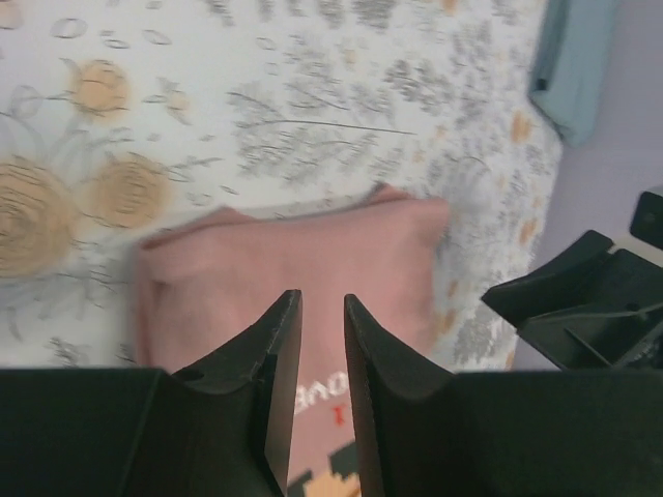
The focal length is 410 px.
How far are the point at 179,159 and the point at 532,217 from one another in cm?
58.0

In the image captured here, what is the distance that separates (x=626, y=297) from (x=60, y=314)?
0.333m

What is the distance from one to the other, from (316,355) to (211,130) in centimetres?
13.9

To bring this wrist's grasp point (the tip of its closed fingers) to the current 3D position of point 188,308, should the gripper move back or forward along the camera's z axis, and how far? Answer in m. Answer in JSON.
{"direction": "forward", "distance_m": 0.034}

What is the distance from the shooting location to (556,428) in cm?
3.0

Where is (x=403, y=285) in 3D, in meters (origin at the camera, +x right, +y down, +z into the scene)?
(0.059, 0.024, 0.299)

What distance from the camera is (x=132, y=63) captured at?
150 millimetres

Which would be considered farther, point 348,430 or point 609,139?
point 609,139

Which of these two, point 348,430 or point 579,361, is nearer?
point 348,430

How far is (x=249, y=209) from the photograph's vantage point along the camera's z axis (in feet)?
0.678

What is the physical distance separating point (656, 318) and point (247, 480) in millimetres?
316

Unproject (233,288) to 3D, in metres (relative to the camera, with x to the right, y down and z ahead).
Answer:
(-0.044, 0.018, 0.200)

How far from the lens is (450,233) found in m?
0.398

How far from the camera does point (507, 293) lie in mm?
296

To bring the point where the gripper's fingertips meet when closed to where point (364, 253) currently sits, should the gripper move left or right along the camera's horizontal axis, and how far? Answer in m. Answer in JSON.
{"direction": "right", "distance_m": 0.027}

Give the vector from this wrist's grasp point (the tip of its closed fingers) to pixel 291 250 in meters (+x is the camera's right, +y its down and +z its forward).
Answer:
(-0.016, -0.019, 0.073)

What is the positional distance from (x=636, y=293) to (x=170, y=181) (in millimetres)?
307

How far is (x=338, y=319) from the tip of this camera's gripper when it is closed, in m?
0.108

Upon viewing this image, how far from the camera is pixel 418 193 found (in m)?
0.333

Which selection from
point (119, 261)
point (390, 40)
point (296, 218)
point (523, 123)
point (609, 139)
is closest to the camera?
point (119, 261)

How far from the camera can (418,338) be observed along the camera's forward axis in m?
0.334

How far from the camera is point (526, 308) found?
1.015 ft

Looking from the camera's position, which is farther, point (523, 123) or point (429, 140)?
point (523, 123)

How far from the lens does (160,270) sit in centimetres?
16.9

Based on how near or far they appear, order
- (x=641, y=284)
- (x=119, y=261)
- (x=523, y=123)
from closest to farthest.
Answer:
(x=119, y=261) < (x=641, y=284) < (x=523, y=123)

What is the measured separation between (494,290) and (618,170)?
1.694ft

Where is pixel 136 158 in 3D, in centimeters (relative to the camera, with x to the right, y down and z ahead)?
(-7.4, -3.7, 15.9)
